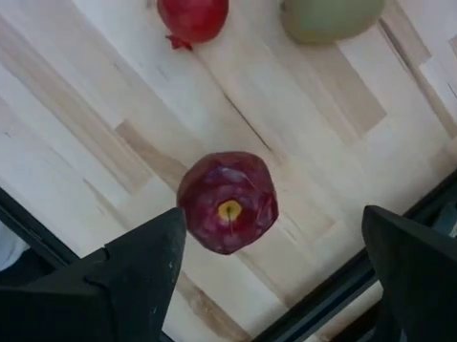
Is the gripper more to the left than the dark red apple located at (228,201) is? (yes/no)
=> no
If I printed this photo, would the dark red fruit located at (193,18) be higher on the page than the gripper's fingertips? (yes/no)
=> yes
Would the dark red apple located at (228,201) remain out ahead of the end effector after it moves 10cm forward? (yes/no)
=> no
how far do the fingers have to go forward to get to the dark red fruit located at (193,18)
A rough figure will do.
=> about 12cm
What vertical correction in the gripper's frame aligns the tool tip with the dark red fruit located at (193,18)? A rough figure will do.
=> 8cm up
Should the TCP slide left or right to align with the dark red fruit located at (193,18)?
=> left
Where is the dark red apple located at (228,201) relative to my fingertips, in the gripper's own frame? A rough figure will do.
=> 3cm to the left; 3cm down; 7cm forward
